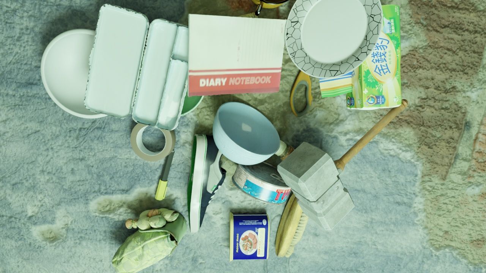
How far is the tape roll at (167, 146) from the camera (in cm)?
77.0
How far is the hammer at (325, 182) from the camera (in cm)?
71.7
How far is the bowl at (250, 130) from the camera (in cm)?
73.6
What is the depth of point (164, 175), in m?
0.80
